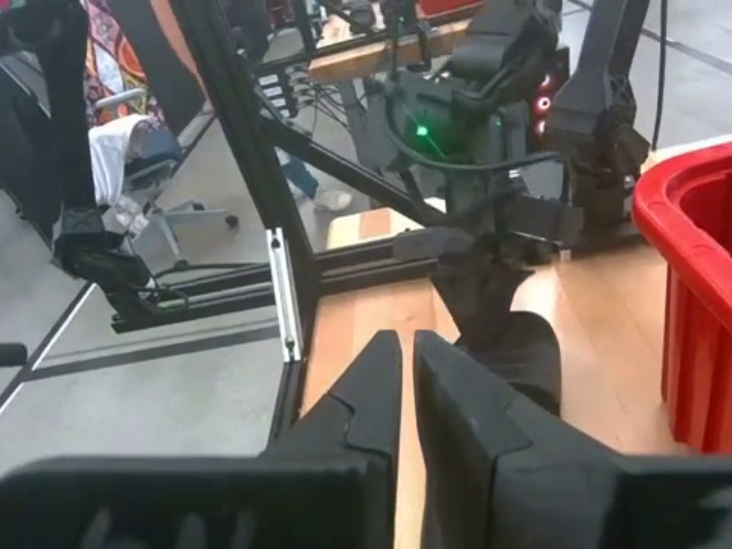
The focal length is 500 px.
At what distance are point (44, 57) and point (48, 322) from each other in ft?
7.439

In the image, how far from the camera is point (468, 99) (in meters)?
0.391

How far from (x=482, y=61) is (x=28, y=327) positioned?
2.680 meters

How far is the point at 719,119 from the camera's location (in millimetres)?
2386

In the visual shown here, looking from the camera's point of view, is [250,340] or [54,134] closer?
[54,134]

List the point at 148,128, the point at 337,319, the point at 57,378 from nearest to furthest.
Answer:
1. the point at 337,319
2. the point at 57,378
3. the point at 148,128

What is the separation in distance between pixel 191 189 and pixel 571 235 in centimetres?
315.8

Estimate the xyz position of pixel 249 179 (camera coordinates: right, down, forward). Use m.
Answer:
(-0.124, -0.102, 0.529)

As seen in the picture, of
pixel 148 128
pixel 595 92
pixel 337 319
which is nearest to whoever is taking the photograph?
pixel 595 92

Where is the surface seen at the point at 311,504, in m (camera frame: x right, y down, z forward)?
(-0.004, 0.018, 0.038)

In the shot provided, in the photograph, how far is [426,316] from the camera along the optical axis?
0.546 meters

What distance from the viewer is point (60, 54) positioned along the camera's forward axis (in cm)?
52.4

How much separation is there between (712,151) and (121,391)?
2004mm

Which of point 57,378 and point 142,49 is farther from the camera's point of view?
point 142,49

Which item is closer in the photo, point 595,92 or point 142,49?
point 595,92

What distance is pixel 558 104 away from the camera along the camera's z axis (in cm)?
50.6

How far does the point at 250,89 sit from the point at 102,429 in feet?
5.440

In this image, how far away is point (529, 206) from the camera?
399 millimetres

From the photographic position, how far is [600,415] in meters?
0.401

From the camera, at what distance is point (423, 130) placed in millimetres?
379

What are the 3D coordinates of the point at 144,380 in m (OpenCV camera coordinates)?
(-0.844, 0.403, 1.881)

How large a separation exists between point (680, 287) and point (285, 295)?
382mm

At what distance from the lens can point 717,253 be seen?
234mm
